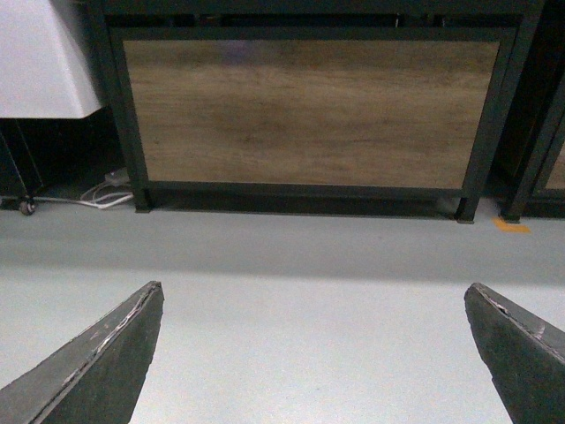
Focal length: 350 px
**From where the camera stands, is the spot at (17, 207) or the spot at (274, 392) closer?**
spot at (274, 392)

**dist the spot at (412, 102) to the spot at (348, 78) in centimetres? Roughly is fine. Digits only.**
19

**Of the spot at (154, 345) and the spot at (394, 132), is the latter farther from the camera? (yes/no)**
Yes

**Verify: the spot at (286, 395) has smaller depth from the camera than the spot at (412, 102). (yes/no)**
Yes

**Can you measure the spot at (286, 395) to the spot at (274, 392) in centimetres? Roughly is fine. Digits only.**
2

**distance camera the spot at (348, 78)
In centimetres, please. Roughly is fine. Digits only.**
91

